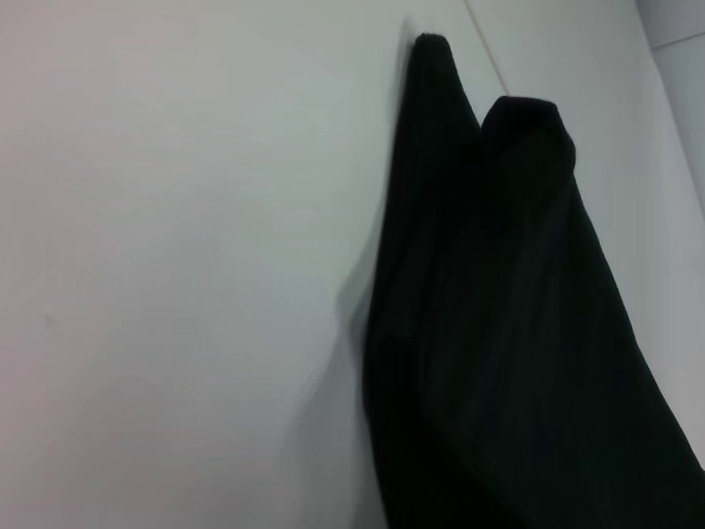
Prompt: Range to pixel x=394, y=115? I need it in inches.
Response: ~9.7 inches

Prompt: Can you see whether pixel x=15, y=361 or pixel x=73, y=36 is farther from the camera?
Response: Pixel x=73, y=36

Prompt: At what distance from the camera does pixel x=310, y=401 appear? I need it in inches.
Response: ~6.9 inches

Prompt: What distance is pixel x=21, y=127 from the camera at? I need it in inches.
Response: ~4.7 inches

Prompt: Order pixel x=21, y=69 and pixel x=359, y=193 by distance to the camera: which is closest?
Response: Pixel x=21, y=69

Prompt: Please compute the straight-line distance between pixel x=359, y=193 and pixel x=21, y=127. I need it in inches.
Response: ~4.3 inches

